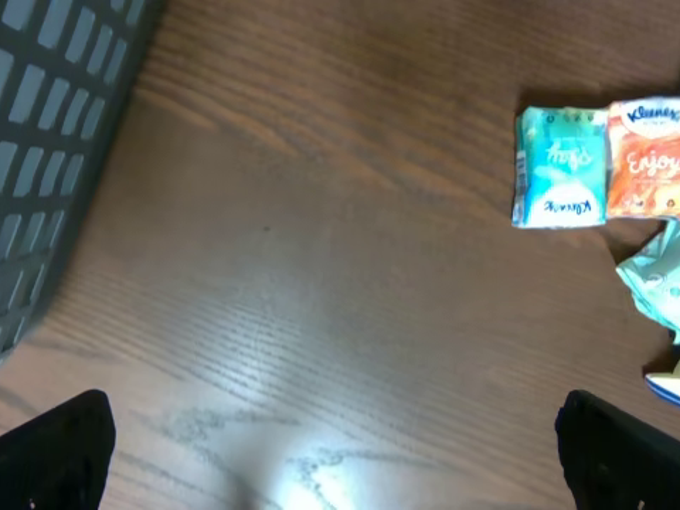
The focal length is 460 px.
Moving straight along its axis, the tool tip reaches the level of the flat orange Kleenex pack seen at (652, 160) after 20.5 centimeters.
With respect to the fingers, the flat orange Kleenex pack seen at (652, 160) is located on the right.
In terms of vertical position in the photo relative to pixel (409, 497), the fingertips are further up.
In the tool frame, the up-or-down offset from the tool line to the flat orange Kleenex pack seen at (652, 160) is 0.2 centimeters up.
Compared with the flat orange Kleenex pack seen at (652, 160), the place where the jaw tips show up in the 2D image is lower.
